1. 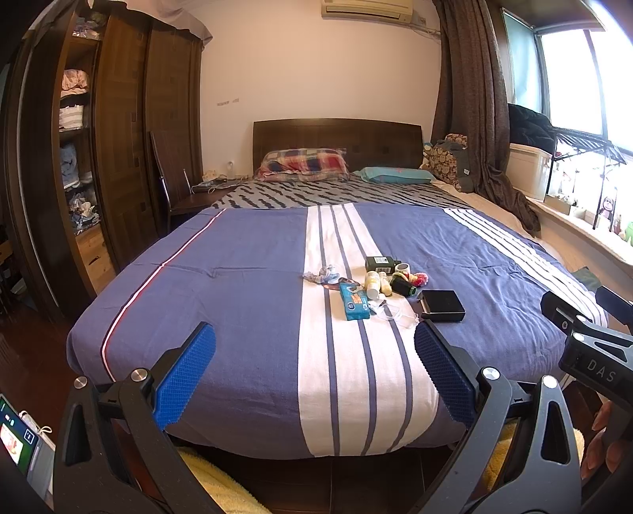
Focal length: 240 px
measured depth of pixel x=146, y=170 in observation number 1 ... 50.9 inches
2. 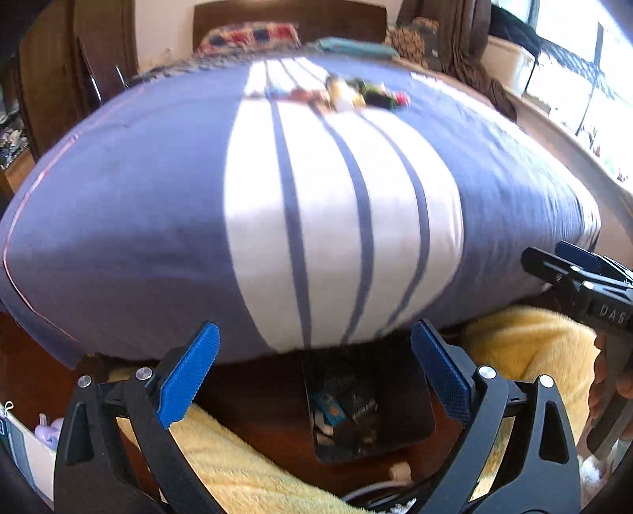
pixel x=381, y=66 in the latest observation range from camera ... 31.3 inches
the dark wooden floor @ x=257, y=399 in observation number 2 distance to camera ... 17.7 inches
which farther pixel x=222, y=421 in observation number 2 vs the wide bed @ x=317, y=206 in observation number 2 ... pixel x=222, y=421 in observation number 2
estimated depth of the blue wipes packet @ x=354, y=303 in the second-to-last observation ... 16.1 inches
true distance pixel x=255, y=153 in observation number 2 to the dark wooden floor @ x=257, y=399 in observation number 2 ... 19.0 inches
